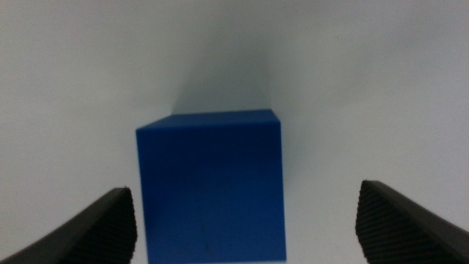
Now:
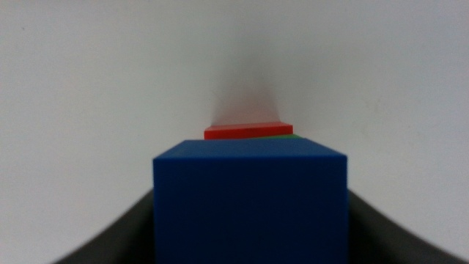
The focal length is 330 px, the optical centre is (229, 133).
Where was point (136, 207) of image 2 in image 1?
on the gripper
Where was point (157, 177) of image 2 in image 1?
on the gripper
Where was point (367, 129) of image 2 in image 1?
out of view
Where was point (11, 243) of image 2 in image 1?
out of view
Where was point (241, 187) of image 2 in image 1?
moved
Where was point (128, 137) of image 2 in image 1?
out of view
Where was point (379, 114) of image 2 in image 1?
out of view
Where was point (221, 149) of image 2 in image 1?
moved
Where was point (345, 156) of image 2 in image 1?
moved
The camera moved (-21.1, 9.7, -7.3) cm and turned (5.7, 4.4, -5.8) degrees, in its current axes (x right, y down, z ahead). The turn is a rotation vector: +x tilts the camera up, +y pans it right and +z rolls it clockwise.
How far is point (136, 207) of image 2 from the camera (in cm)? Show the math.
Match in image 1: it moves with the camera, so can't triangulate
Depth by eye ≈ 10.1 cm
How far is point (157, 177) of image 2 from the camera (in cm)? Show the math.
Match in image 1: it moves with the camera, so can't triangulate
Depth by eye ≈ 11.5 cm
